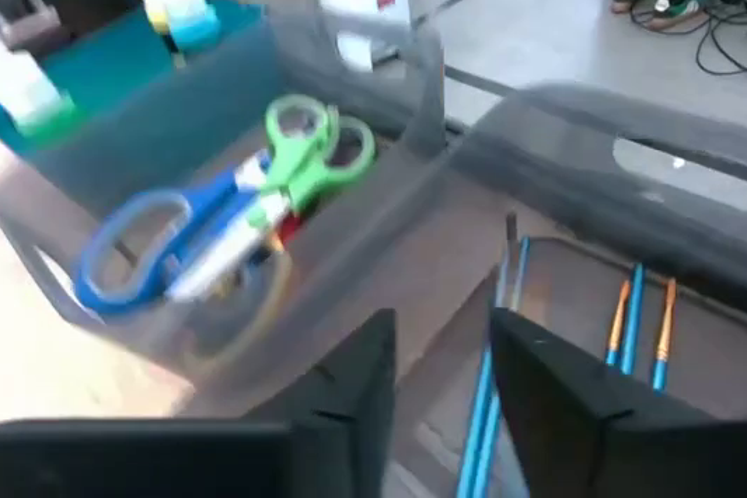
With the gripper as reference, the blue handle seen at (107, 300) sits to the left.
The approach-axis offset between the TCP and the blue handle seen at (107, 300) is 6.3 centimetres.
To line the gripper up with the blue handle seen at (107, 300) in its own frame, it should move 12.5 centimetres left and 2.6 centimetres down.
